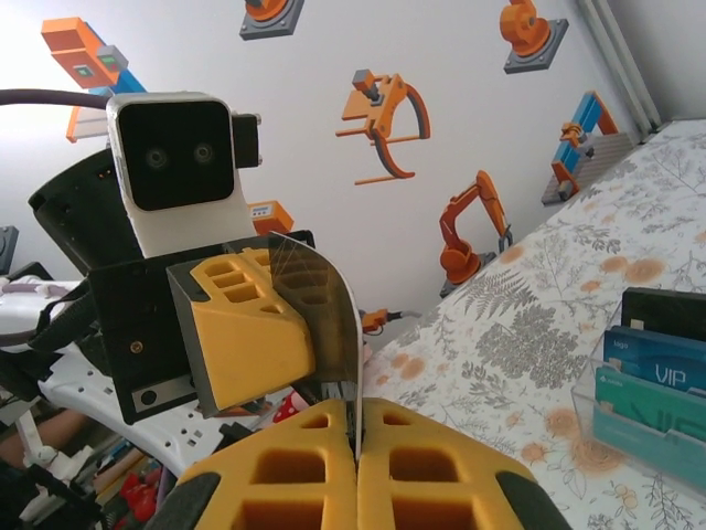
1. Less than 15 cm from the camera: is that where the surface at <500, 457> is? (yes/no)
Yes.
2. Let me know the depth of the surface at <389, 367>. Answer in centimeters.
Approx. 65.6 cm.
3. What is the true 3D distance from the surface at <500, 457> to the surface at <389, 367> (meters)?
Approx. 0.603 m.
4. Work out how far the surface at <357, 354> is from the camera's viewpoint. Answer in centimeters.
Approx. 9.7 cm.
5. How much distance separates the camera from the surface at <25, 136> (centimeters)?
Approx. 63.4 cm.
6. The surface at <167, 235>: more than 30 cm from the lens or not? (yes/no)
No.
